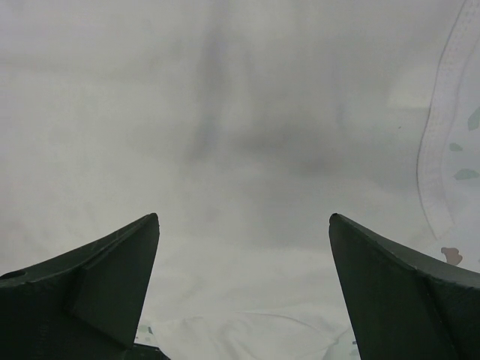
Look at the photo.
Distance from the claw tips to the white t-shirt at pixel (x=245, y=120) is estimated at 7.5 centimetres.
